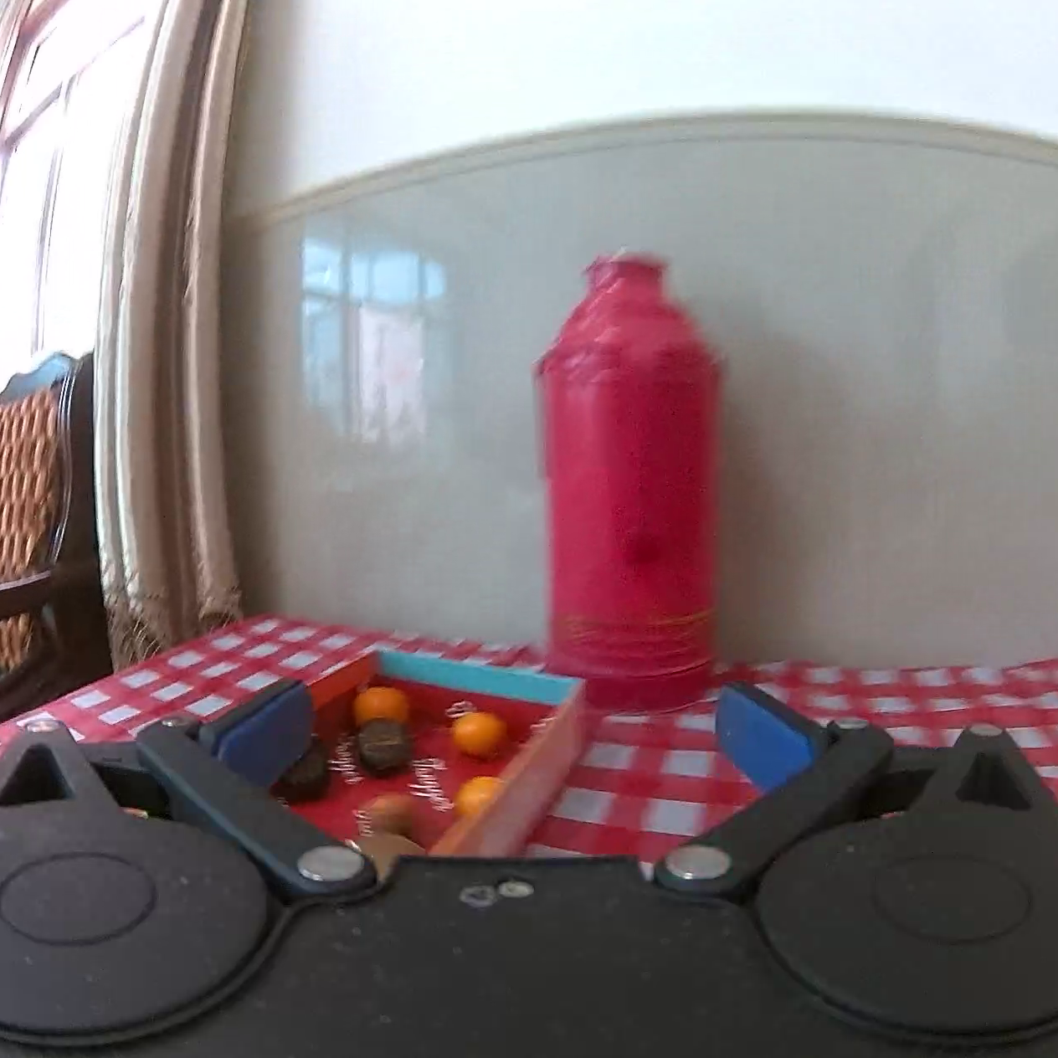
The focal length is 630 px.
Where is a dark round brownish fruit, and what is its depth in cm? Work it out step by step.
Position in the image: (381, 742)
Edge pixels: (356, 747), (412, 747)
Apparent size = 412 − 356 = 56 px
Real size ≈ 3.6 cm
Distance = focal length × real size / apparent size = 630 × 3.6 / 56 = 40.5 cm
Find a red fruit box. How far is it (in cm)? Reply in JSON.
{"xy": [548, 742], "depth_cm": 33.9}
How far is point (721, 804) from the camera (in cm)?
33.8
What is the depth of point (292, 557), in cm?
77.0
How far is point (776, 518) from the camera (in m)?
0.549
